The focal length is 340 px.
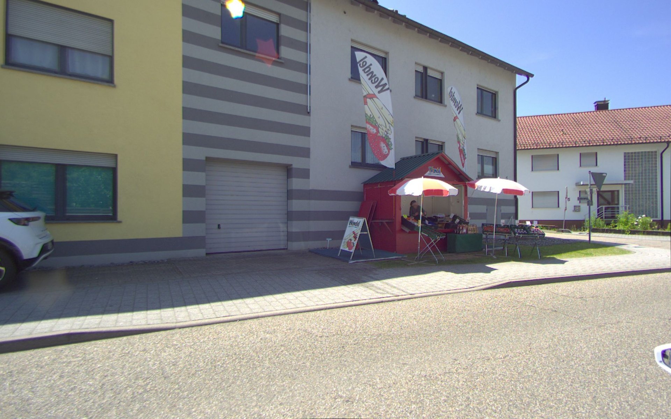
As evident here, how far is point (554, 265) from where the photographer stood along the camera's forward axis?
8.46 m

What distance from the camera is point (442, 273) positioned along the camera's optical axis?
730 cm

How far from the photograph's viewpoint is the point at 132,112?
7855 mm

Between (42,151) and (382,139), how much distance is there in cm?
793

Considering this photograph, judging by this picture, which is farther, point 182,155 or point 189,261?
point 182,155

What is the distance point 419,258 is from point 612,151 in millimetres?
24844

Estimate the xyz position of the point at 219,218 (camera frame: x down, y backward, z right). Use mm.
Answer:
(166, -9332, -3215)

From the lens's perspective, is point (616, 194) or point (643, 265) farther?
point (616, 194)

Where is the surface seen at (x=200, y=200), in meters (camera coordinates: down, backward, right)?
(-0.28, -8.69, -3.49)

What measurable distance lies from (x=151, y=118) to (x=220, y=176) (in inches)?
83.2

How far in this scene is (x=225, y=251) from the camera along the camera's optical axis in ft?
30.6

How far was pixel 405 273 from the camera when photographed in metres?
7.19

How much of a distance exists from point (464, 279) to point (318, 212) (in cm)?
505

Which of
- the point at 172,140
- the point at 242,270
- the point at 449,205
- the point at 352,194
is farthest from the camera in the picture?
the point at 449,205

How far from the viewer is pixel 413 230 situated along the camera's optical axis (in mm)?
9941

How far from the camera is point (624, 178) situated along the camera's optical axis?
2396 cm

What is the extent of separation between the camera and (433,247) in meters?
10.8

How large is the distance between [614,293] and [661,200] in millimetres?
25649

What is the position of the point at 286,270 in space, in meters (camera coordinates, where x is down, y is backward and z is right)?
(1.14, -7.02, -1.05)

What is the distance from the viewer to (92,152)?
298 inches

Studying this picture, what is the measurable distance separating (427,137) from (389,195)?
492 centimetres

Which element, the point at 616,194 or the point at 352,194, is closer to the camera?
the point at 352,194

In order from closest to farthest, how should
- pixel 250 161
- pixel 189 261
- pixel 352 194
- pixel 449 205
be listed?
pixel 189 261, pixel 250 161, pixel 352 194, pixel 449 205
